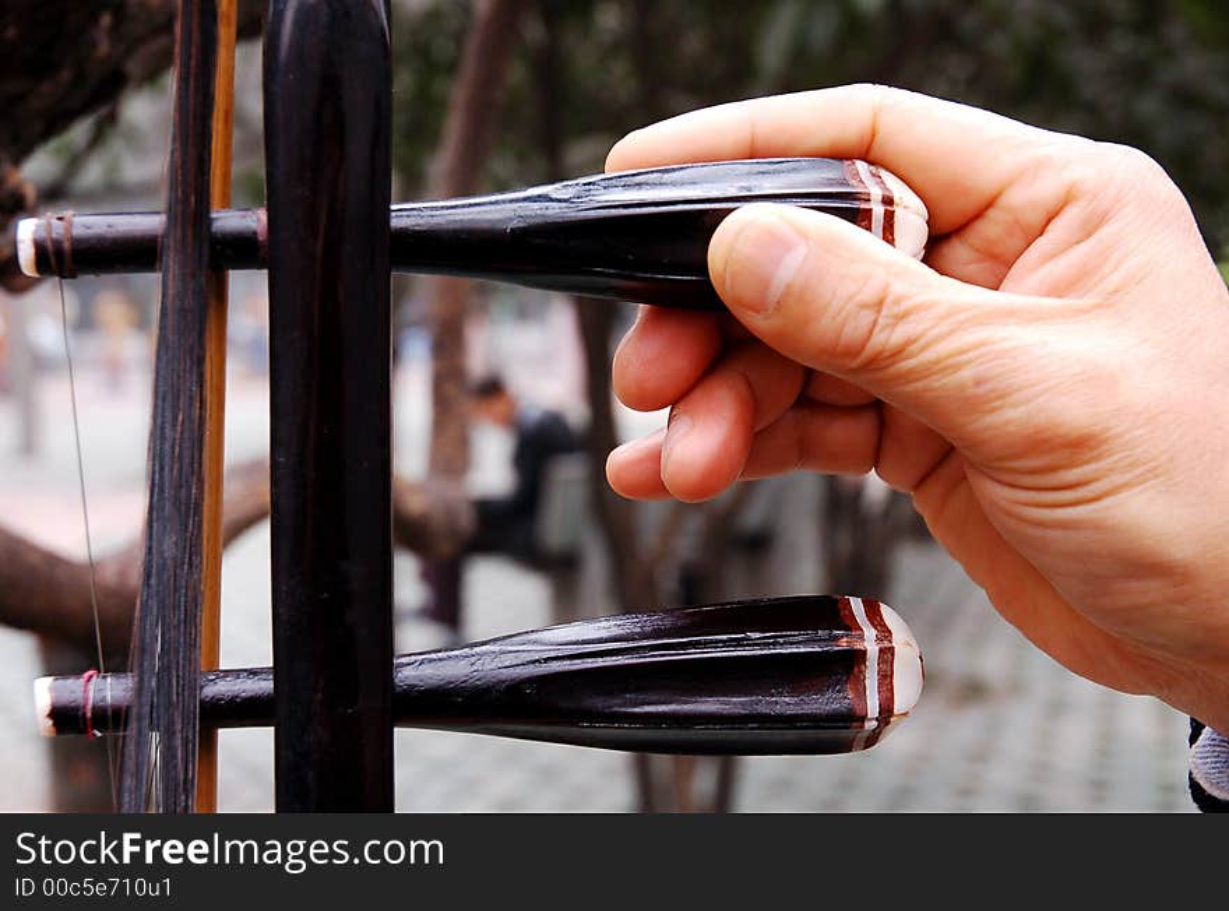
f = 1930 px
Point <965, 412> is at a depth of 15.1 in.
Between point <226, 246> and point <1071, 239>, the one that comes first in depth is point <226, 246>.
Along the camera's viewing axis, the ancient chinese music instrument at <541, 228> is 13.7 in out.
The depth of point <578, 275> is 14.0 in.
